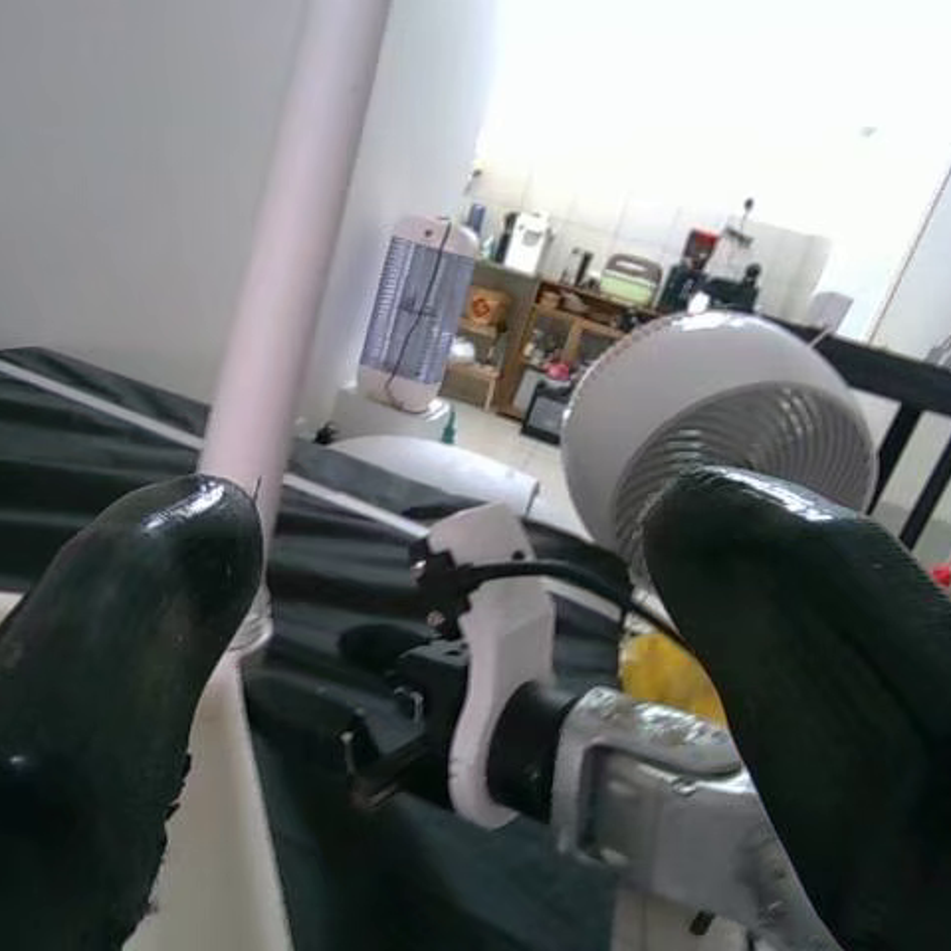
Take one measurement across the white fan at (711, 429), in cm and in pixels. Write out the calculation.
Real span: about 25.3 cm
Edges: (566, 475), (846, 387)
Span in the image = sqrt((846 - 566)^2 + (475 - 387)^2) = 294 px
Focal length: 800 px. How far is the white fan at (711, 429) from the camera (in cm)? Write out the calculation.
Depth = focal length * real span / span in the image = 800 * 25.3 / 294 = 68.8 cm
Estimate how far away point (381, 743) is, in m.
0.353
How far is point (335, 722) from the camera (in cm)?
36.9
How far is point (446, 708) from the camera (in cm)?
31.8
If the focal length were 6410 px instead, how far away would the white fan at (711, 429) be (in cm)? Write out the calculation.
Depth = focal length * real span / span in the image = 6410 * 25.3 / 294 = 551.6 cm
